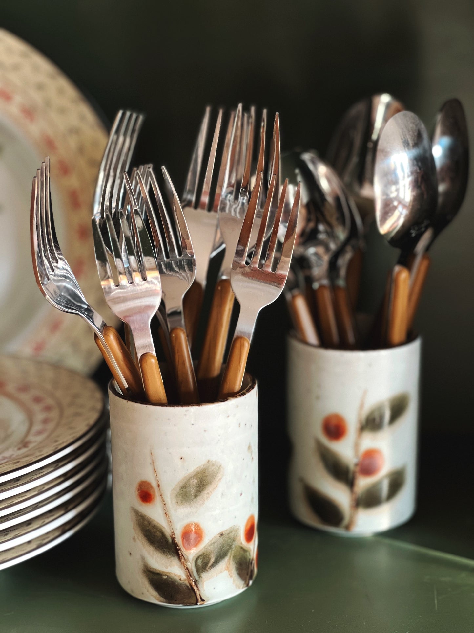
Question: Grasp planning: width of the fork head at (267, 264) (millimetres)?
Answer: I'd put it at 27 mm.

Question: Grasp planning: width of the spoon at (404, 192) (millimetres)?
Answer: It's about 35 mm across.

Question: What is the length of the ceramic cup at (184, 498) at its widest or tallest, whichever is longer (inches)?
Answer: Estimated 4.0 in.

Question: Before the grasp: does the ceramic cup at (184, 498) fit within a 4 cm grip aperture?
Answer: No

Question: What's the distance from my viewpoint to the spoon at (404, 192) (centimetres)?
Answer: 57.6 cm or so.

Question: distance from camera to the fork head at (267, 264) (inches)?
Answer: That's 20.2 in.

